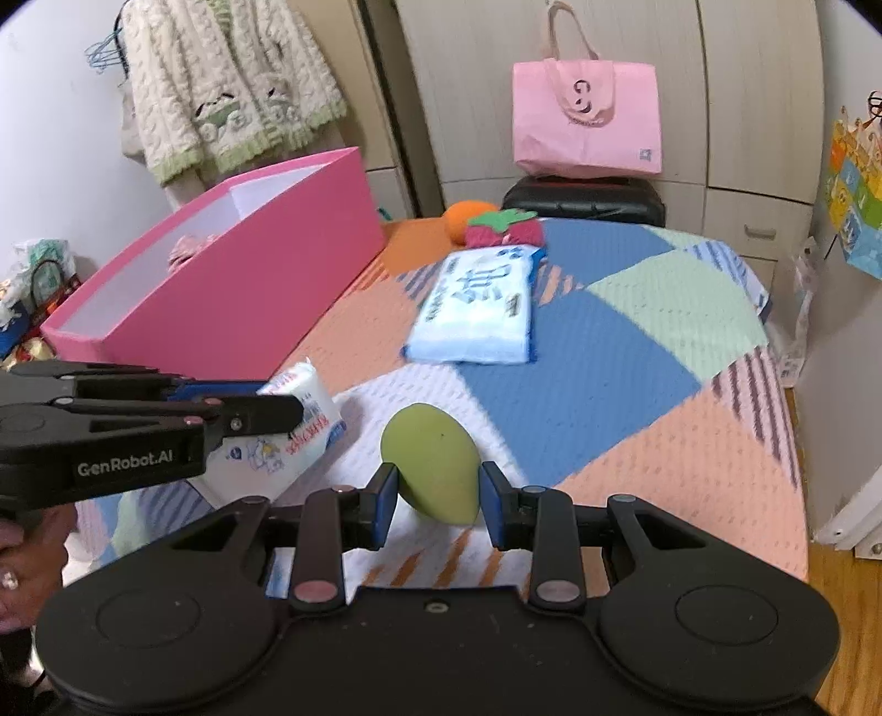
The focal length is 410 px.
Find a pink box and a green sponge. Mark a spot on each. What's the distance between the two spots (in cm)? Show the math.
Pink box: pixel (295, 227), depth ≈ 28.7 cm
Green sponge: pixel (433, 451), depth ≈ 14.6 cm
Gap in the image plane ≈ 17.8 cm
Depth gap = 28.7 − 14.6 = 14.1 cm
Straight-line distance = √(gap in the image plane² + depth gap²) = √(17.8² + 14.1²) = 22.7 cm
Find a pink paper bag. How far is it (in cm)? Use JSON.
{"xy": [583, 118], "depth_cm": 68.0}
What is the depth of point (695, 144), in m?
0.71
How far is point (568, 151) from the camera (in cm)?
72.3
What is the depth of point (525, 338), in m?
0.24
